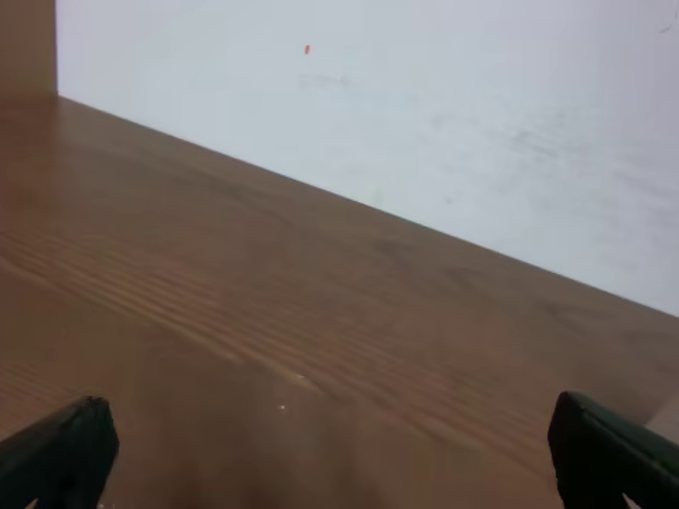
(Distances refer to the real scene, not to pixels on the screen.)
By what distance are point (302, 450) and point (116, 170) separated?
0.398 meters

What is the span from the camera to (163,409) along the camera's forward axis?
27.8 cm

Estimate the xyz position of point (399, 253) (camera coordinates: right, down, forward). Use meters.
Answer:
(0.069, -0.001, 0.539)

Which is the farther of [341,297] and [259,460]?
[341,297]

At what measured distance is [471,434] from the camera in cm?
33.3

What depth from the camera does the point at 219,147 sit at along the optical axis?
64.6 cm

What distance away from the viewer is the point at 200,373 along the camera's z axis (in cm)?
30.9

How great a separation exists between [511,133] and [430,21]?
15.9 centimetres

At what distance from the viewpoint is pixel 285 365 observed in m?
0.339

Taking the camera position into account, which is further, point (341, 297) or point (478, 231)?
point (478, 231)

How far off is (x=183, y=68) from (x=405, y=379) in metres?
0.502

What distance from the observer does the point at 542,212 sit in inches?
22.95

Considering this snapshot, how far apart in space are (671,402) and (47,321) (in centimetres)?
41.6

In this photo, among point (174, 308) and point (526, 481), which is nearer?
point (526, 481)

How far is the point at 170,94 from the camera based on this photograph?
628mm

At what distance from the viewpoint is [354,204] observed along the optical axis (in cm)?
62.1

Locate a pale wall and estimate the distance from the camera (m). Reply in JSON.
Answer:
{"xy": [460, 127], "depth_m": 0.561}

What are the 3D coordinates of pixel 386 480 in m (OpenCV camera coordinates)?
(0.029, 0.139, 0.282)
